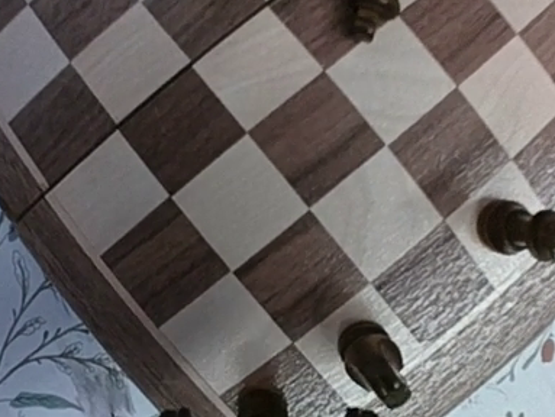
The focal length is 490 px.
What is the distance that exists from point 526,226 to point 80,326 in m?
0.161

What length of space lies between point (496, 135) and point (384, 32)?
4.9 cm

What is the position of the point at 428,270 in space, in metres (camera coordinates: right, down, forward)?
(0.047, 0.020, 0.150)

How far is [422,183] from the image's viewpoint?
14.9cm

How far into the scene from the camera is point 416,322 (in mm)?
151

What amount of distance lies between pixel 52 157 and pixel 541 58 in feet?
0.547

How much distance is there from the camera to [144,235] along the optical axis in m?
0.151

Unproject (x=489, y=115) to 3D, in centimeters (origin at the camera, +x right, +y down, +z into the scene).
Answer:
(6.8, -2.9, 14.7)

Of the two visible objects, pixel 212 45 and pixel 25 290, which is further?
pixel 25 290

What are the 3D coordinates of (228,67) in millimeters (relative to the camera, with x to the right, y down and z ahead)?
(-15, -43, 148)

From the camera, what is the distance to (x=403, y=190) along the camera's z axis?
0.149m

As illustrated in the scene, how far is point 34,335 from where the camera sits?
18.0cm

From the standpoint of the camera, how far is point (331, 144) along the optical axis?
14.9 centimetres

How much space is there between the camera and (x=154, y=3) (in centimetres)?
14.7

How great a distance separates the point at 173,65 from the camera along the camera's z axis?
0.148 metres

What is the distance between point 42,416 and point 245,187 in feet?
0.443

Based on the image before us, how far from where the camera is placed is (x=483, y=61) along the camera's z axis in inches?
5.76

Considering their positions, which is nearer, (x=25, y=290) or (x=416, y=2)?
(x=416, y=2)

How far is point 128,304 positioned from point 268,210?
54mm
